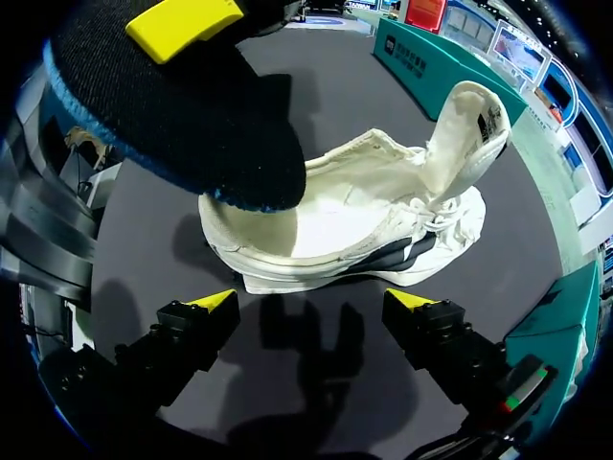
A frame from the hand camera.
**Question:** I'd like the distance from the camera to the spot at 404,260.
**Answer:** ~14.4 centimetres

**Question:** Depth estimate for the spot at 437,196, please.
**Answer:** ~10.5 centimetres

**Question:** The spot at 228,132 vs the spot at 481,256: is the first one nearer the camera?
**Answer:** Yes

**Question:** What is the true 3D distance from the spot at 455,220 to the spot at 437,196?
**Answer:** ~4.6 centimetres

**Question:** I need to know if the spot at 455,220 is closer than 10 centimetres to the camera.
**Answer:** No

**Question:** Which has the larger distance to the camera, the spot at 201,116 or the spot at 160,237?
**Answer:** The spot at 160,237

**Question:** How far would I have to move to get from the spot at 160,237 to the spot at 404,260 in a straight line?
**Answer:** ~26.9 centimetres

